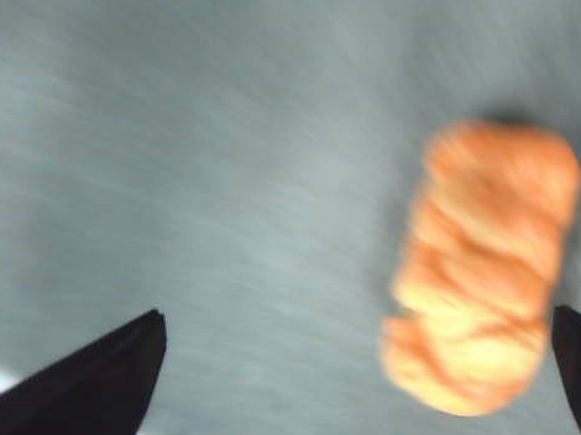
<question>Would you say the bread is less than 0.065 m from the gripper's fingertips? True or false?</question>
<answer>false</answer>
